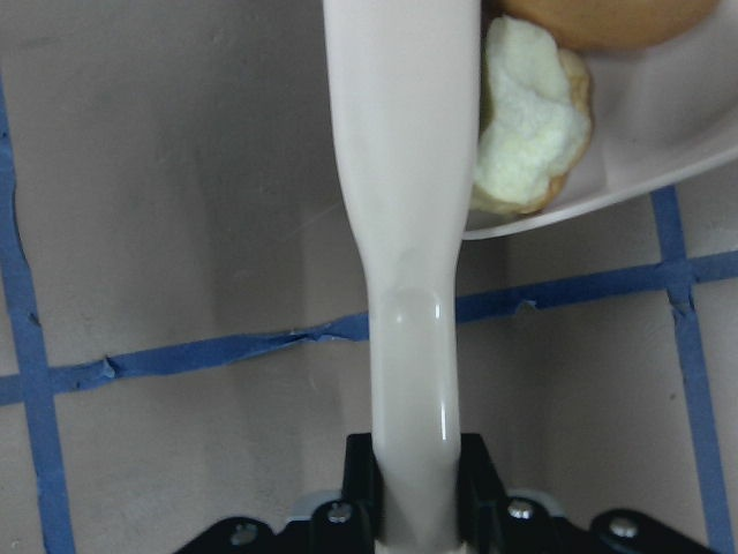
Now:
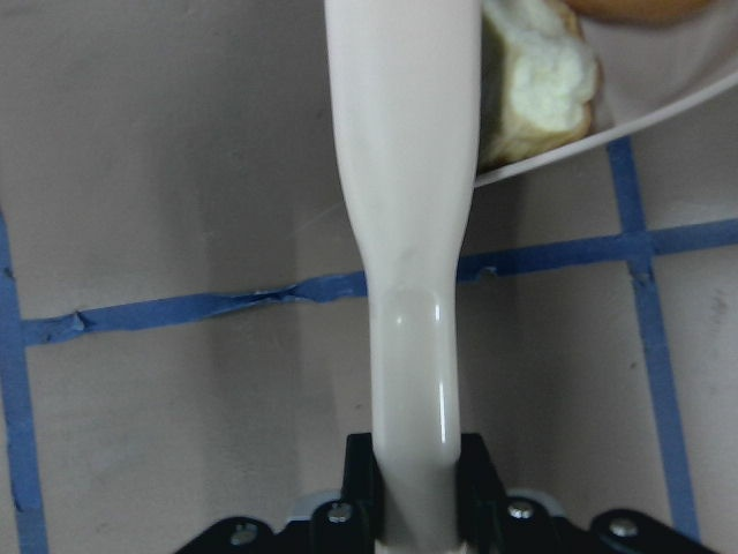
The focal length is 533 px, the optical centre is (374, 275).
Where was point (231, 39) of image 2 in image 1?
[257, 69]
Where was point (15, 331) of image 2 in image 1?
[41, 379]
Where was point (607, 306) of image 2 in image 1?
[647, 337]
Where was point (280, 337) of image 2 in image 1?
[317, 378]
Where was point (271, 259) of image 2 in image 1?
[305, 297]
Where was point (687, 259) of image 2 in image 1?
[727, 287]
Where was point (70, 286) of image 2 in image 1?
[98, 331]
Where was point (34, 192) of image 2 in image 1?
[55, 233]
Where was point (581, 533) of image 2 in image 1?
on the gripper
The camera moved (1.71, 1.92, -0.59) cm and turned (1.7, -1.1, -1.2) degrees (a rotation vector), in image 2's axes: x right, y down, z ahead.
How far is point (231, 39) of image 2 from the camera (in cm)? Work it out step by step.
In image 1: (257, 69)
Lens distortion: small
With the camera's turn undone = (257, 69) rotated by (-1.7, 1.1, 1.2) degrees = (273, 85)
Parallax in y = 85 - 39 = 46 px
Pixels from centre = 85 - 275 = -190 px
Depth = (focal length · move down - pixels from centre · move ahead) / parallax = (533 · 1.92 - (-190) · (-0.59)) / 46 = (1023.36 - 112.1) / 46 = 911.26 / 46 = 19.8 cm
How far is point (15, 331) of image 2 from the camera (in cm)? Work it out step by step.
In image 1: (41, 379)
Lens distortion: small
With the camera's turn undone = (41, 379) rotated by (-1.7, 1.1, 1.2) degrees = (51, 387)
Parallax in y = 387 - 331 = 56 px
Pixels from centre = 387 - 275 = 112 px
Depth = (focal length · move down - pixels from centre · move ahead) / parallax = (533 · 1.92 - 112 · (-0.59)) / 56 = (1023.36 - (-66.08)) / 56 = 1089.44 / 56 = 19.5 cm
